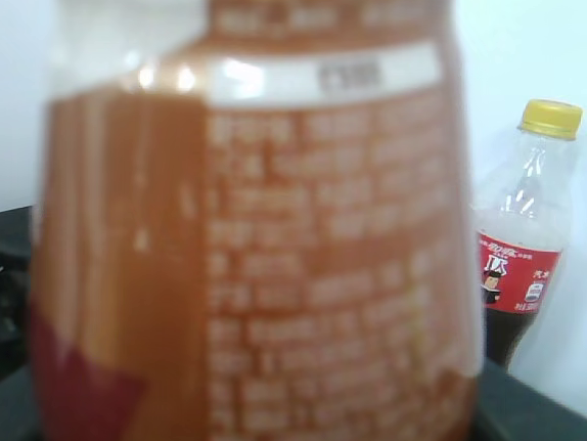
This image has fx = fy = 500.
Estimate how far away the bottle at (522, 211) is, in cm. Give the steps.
Real size ≈ 17.2 cm
Endpoints: (508, 361), (533, 100)
Size in the image = √((533 − 508)² + (361 − 100)²) = 262 px
Distance from the camera = focal length × real size / size in the image = 500 × 17.2 / 262 = 32.8 cm
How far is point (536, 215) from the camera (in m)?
0.319
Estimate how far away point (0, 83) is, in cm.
49.5
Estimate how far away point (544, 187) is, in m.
0.324
